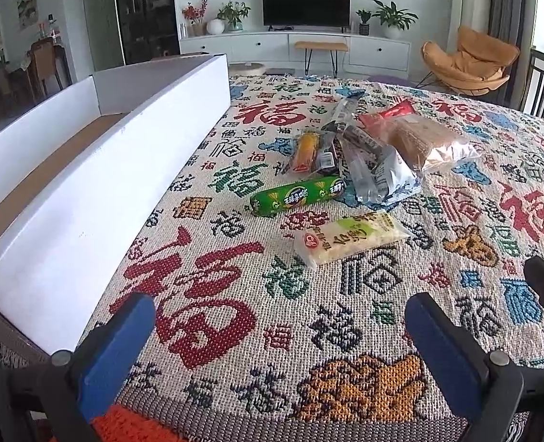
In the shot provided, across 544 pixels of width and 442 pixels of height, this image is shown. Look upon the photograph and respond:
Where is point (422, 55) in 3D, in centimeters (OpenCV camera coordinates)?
(106.2, -116.0, 164.3)

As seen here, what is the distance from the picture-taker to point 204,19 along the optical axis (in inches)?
98.61

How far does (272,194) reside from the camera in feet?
0.873

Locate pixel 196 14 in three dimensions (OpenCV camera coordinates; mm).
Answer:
(-805, -2137, 2448)

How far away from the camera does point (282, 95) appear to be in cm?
54.0

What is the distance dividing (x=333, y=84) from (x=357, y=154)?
13.98 inches

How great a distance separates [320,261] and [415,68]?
9.601 feet

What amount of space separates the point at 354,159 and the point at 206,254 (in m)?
0.195

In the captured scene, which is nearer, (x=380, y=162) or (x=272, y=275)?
(x=272, y=275)

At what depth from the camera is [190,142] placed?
355mm

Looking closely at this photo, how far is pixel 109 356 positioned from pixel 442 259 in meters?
0.247

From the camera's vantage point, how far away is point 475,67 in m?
1.569

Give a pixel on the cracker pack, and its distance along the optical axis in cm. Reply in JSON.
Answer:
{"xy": [351, 237], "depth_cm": 22.9}

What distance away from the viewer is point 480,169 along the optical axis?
330mm

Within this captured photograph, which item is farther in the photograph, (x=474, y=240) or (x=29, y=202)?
(x=29, y=202)

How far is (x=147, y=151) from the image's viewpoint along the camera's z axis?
0.261 metres

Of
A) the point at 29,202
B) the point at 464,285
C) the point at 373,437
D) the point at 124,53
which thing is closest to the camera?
the point at 373,437

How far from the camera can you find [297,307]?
20.2cm
